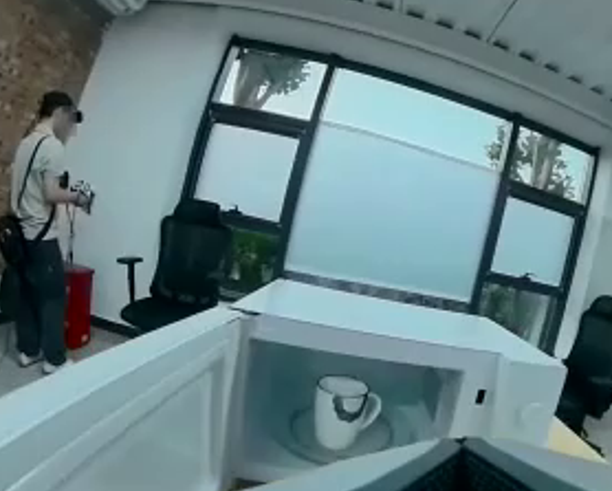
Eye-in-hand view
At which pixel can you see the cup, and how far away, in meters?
x=337, y=412, 0.4m
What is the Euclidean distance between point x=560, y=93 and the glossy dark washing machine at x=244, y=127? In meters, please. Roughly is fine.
No glossy dark washing machine in view.
